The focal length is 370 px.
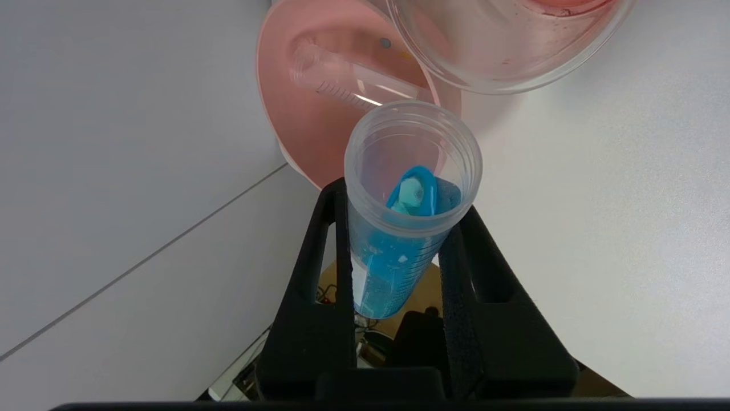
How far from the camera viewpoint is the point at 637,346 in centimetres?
28.7

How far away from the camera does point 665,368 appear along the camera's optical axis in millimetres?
283

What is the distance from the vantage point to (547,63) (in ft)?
0.419

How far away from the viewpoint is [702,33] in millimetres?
170

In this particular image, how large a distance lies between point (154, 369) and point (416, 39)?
0.491 meters

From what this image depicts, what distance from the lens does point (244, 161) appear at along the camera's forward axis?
0.398 m

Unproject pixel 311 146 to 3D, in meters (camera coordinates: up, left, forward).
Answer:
(0.045, 0.040, 0.296)

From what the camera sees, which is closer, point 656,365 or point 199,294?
point 656,365

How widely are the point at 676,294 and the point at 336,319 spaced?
278 mm

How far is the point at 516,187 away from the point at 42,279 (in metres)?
0.366

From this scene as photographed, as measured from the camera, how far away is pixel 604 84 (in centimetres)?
20.4

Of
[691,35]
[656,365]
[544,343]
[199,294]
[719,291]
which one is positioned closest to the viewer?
[544,343]

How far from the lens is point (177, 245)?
37.5 centimetres

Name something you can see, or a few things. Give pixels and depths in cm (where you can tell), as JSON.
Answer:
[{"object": "blue tube", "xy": [399, 228]}, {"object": "empty tube", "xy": [348, 80], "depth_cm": 26.6}, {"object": "bowl", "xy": [296, 114], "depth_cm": 28.9}, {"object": "beaker", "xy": [501, 46]}]

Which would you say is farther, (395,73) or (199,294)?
(199,294)

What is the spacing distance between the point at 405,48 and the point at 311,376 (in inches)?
9.30

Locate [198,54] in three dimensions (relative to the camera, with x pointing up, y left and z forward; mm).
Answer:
(116, 128, 286)

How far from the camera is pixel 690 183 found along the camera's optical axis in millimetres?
205
